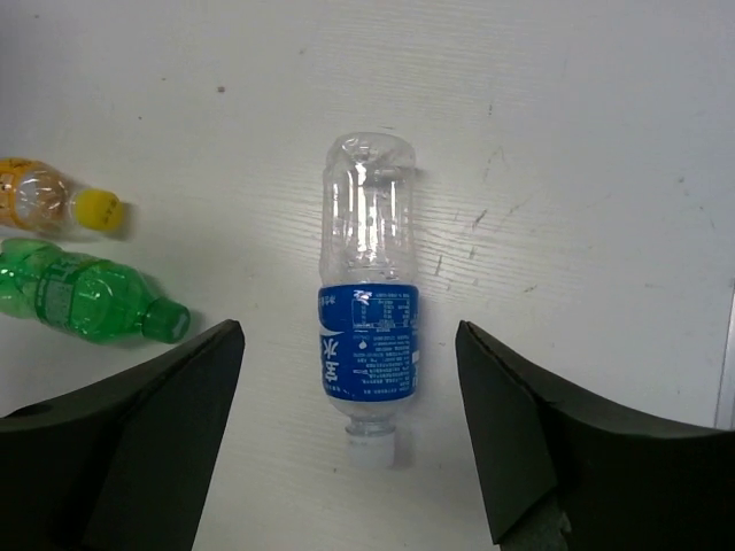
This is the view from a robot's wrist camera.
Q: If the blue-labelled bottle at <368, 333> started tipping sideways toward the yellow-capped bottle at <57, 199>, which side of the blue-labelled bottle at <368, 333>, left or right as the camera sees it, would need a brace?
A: left
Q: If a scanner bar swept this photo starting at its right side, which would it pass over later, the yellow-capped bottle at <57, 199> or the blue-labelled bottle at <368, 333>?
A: the yellow-capped bottle
